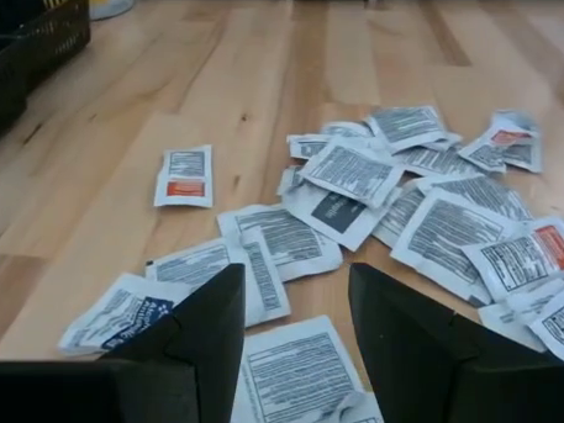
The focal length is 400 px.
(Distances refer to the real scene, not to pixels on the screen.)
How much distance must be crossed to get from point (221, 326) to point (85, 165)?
0.222 meters

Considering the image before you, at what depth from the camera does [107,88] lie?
337 mm

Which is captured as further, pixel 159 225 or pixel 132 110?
pixel 132 110

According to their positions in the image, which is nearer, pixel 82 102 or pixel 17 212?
pixel 17 212

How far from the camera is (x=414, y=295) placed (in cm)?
8.6

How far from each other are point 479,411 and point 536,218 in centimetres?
18.2

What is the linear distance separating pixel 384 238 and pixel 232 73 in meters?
0.227

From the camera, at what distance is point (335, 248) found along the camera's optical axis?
200 millimetres

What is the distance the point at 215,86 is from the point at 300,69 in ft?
0.263

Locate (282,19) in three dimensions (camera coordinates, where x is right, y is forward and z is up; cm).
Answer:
(0.0, 46.3, 22.3)

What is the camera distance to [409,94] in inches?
12.80

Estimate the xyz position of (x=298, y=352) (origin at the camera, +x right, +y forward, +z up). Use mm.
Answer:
(6, 158, -56)

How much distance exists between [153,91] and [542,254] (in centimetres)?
29.5

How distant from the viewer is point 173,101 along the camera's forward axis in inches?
12.51

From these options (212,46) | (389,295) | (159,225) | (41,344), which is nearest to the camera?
(389,295)

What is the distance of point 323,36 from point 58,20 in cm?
25.4

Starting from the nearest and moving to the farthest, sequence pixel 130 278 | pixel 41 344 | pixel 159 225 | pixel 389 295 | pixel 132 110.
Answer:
pixel 389 295 → pixel 41 344 → pixel 130 278 → pixel 159 225 → pixel 132 110

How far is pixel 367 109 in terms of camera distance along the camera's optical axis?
0.307m

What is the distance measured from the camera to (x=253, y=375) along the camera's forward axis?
5.93 inches

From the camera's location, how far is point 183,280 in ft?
0.600

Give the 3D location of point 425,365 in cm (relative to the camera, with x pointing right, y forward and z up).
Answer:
(2.4, 6.8, -2.6)

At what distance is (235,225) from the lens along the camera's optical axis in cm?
20.9

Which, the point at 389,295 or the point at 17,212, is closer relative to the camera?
the point at 389,295
